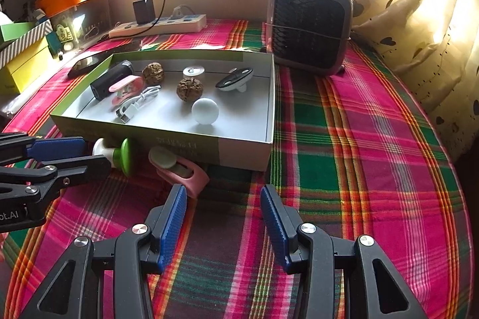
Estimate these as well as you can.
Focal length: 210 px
Q: Comparing closeness to the camera, which of these claims is a mistake: the pink clip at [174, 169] is nearer or the walnut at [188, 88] is nearer?
A: the walnut is nearer
Q: Would a line sliding down from the top of the photo reach the walnut before the pink clip?
A: yes
